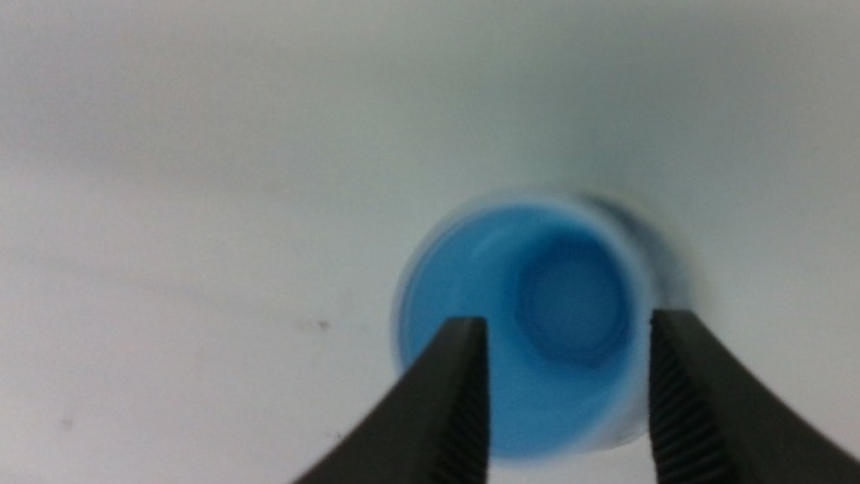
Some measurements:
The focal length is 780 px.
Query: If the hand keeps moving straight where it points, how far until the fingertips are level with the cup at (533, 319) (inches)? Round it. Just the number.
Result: 5
